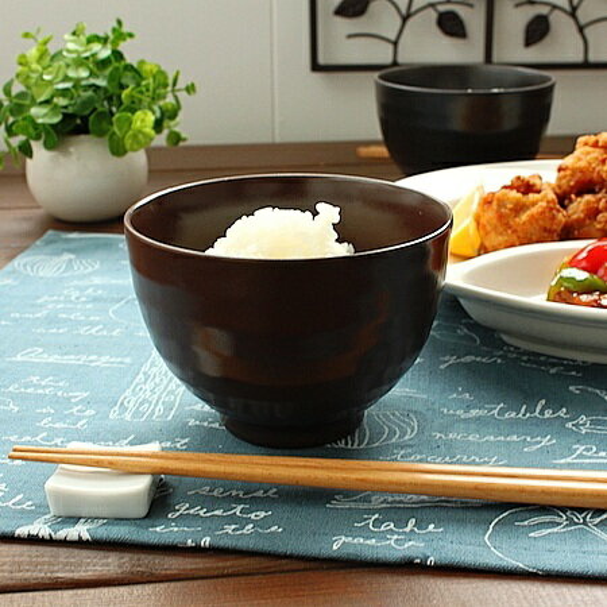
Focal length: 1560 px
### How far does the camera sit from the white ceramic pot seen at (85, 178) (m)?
The depth is 0.856 metres.

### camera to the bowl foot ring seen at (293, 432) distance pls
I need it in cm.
Close to 55.7 centimetres.

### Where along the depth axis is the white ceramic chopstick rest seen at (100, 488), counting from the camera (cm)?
It's roughly 52.4 centimetres from the lens.

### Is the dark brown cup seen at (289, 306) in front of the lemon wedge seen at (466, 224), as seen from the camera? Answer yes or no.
Yes.

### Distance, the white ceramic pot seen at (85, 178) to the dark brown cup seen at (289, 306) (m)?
It comes to 0.358 metres.

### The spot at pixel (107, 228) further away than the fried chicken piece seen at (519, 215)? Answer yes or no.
Yes.

